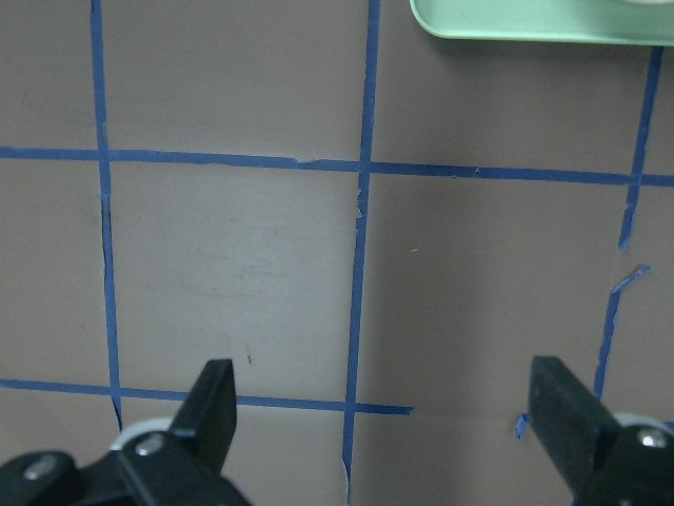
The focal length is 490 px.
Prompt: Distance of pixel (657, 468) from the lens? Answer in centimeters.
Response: The camera is 9.0 cm from pixel (657, 468).

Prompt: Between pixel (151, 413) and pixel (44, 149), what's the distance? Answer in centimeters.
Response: Close to 27.7 cm.

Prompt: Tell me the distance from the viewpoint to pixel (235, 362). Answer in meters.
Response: I'd estimate 0.488 m.

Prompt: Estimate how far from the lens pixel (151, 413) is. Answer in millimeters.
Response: I'd estimate 505 mm.

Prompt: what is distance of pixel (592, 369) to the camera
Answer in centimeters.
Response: About 47.5 cm.

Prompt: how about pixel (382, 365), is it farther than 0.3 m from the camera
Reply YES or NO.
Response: YES

